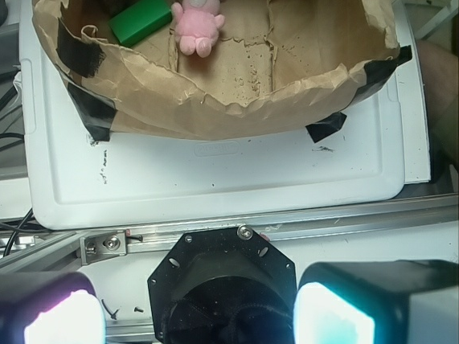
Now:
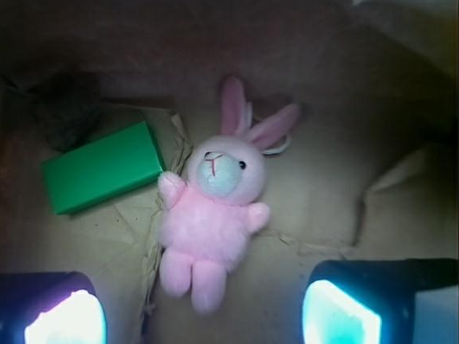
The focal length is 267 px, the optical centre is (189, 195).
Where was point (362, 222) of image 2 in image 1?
[271, 23]
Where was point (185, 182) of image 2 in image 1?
[182, 7]
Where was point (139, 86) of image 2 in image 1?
out of view
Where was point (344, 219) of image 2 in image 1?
[263, 24]
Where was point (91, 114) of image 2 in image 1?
out of view
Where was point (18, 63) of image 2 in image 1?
out of view
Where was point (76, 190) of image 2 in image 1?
[129, 29]
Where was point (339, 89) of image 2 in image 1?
out of view
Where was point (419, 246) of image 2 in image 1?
[301, 28]
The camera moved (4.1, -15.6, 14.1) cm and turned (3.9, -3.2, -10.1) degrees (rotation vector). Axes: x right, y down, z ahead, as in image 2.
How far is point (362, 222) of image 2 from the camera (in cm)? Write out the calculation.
Match in image 1: (271, 23)
Lens distortion: too large to triangulate
Depth ≈ 13.1 cm
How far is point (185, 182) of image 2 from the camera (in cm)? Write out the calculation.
Match in image 1: (182, 7)
Lens distortion: too large to triangulate
Depth ≈ 12.3 cm
